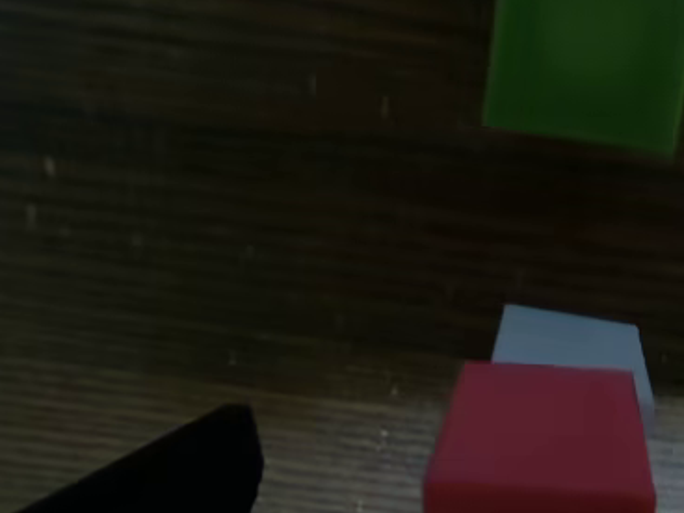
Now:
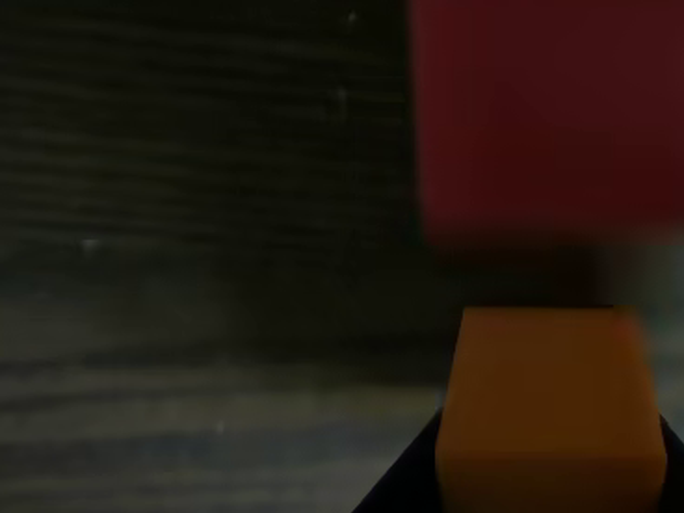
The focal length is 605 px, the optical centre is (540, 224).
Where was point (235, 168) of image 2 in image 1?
[310, 475]
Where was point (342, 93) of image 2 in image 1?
[387, 433]
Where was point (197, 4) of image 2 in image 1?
[300, 380]
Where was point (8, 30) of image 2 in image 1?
[180, 390]
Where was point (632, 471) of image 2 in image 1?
moved
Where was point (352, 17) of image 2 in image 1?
[397, 391]
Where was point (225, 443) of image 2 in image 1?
out of view
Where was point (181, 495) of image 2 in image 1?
out of view
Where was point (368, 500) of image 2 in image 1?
on the gripper
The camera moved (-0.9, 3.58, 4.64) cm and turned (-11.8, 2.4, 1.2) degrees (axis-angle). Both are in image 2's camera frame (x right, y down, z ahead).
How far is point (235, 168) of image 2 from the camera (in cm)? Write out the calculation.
In image 1: (310, 475)
Lens distortion: small
Without the rotation = (310, 475) rotated by (11.8, -2.4, -1.2) degrees = (299, 346)
Parallax in y = 346 − 168 = 178 px
Pixels from centre = 346 − 224 = 122 px
Depth = (focal length × move down − pixels from centre × move ahead) / parallax = (605 × 3.58 − 122 × 4.64) / 178 = (2165.9 − 566.08) / 178 = 1599.82 / 178 = 9.0 cm
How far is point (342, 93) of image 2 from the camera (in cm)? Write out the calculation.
In image 1: (387, 433)
Lens distortion: small
Without the rotation = (387, 433) rotated by (11.8, -2.4, -1.2) degrees = (371, 306)
Parallax in y = 306 − 93 = 213 px
Pixels from centre = 306 − 224 = 82 px
Depth = (focal length × move down − pixels from centre × move ahead) / parallax = (605 × 3.58 − 82 × 4.64) / 213 = (2165.9 − 380.48) / 213 = 1785.42 / 213 = 8.4 cm
